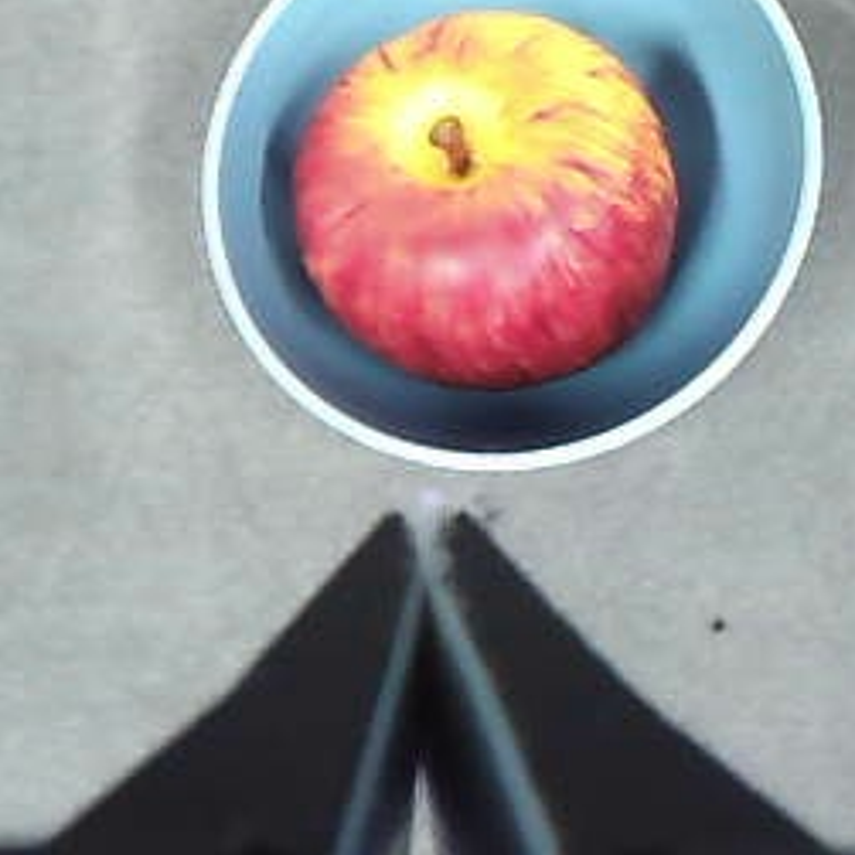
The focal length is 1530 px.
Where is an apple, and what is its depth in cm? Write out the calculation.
Pixel: (482, 195)
Edge pixels: (294, 199), (679, 199)
Apparent size = 679 - 294 = 385 px
Physical size ≈ 7.4 cm
Depth = focal length · physical size / apparent size = 1530 · 7.4 / 385 = 29.4 cm
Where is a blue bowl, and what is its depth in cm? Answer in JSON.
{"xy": [734, 56], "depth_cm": 30.9}
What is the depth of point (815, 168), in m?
0.28
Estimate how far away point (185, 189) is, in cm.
37.1
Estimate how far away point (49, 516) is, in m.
0.35
